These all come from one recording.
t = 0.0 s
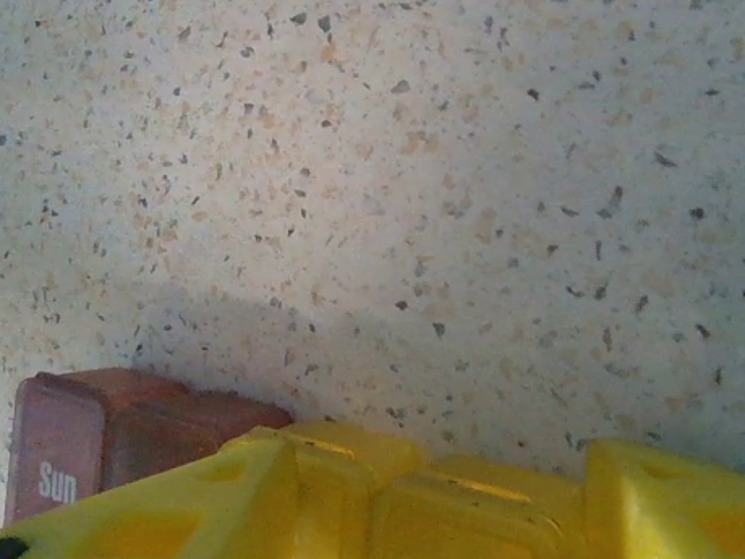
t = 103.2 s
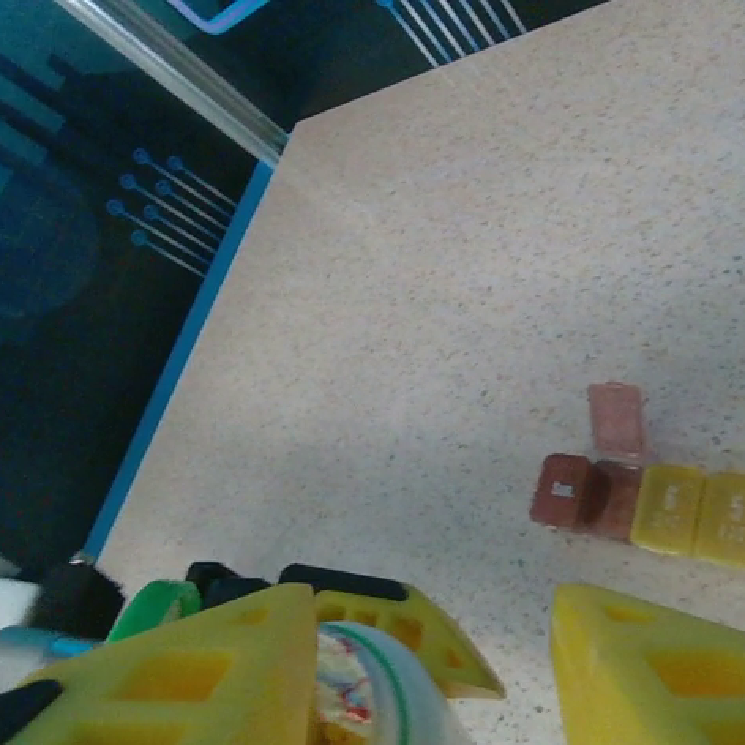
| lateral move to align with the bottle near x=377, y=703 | Left by 1.0 centimetres. |
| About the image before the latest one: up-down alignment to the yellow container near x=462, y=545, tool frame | Down by 0.6 centimetres. |
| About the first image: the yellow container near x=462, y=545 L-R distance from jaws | Right by 0.3 centimetres. |
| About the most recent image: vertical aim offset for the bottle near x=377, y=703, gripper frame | Down by 2.9 centimetres. |
